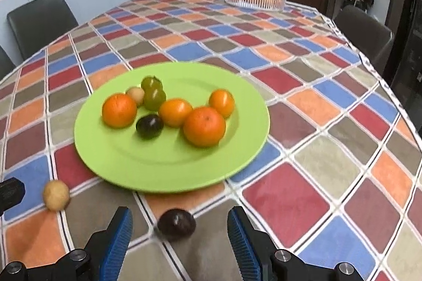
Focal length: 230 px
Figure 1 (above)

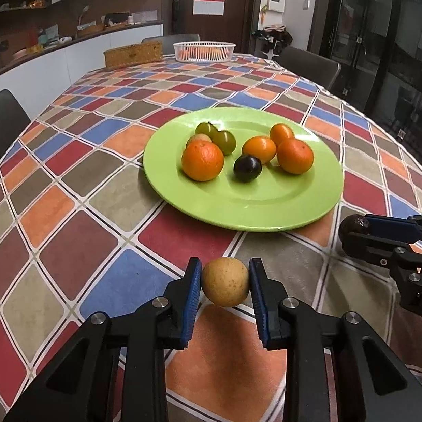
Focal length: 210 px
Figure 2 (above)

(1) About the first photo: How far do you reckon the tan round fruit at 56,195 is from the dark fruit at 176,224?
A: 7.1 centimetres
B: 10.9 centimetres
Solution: B: 10.9 centimetres
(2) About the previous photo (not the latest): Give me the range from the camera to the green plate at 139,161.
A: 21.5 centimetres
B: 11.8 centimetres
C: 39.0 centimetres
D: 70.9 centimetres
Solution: A: 21.5 centimetres
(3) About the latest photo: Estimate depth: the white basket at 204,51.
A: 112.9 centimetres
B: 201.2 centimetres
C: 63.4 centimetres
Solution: C: 63.4 centimetres
